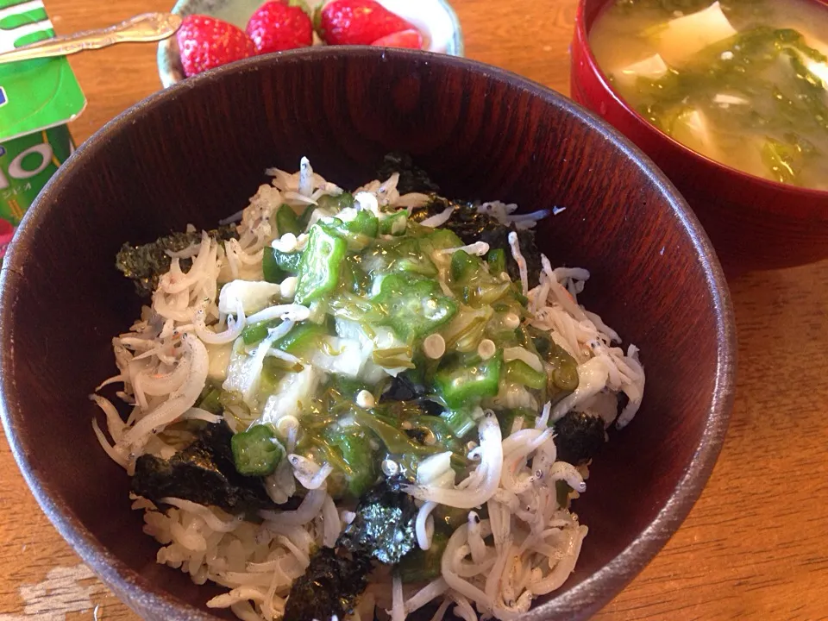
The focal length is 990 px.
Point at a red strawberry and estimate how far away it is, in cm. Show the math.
Location: (210, 43)
Opposite edges: (178, 43), (254, 47)
Apparent size = √((254 - 178)² + (47 - 43)²) = 76 px
Real size ≈ 2.3 cm
Distance from the camera = focal length × real size / apparent size = 990 × 2.3 / 76 = 30.0 cm
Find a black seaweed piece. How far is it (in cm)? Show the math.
Location: (201, 476)
Opposite edges: (135, 466), (284, 507)
Apparent size = √((284 - 135)² + (507 - 466)²) = 155 px
Real size ≈ 3.4 cm
Distance from the camera = focal length × real size / apparent size = 990 × 3.4 / 155 = 21.7 cm
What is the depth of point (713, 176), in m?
0.24
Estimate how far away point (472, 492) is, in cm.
21.3
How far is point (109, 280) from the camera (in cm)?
23.5
